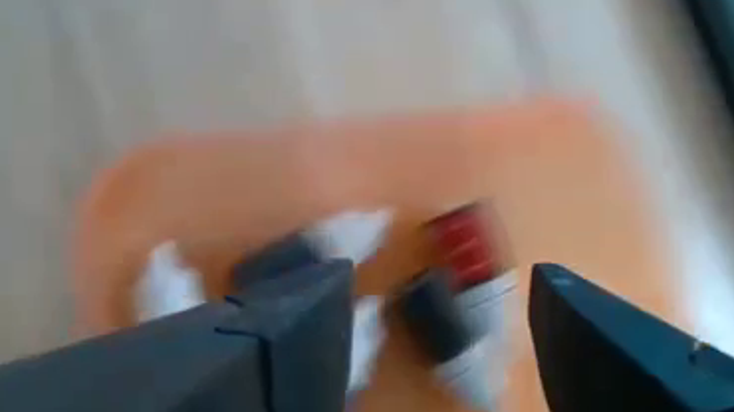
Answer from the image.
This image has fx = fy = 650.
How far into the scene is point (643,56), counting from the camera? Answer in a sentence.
Point (643,56) has a depth from the camera of 26.4 centimetres.

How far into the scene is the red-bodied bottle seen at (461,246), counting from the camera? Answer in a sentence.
The red-bodied bottle seen at (461,246) has a depth from the camera of 18.9 centimetres.

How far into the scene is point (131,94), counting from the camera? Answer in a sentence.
Point (131,94) has a depth from the camera of 17.8 centimetres.

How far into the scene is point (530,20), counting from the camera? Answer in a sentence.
Point (530,20) has a depth from the camera of 24.4 centimetres.

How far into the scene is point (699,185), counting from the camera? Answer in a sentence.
Point (699,185) has a depth from the camera of 25.7 centimetres.

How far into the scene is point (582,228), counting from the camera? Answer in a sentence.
Point (582,228) has a depth from the camera of 22.8 centimetres.

